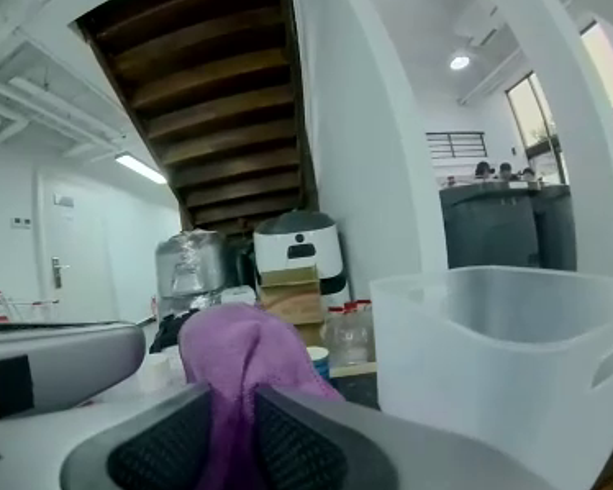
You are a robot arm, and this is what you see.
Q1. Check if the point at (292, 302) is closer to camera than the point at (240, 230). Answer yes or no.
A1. yes

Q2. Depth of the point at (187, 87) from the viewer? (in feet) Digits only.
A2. 4.6

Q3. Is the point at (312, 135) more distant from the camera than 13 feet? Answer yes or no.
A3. no

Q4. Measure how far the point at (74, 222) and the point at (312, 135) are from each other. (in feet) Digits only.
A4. 8.9

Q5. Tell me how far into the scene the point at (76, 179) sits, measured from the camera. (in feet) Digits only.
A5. 6.7

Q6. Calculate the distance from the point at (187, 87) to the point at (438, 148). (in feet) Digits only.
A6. 19.2

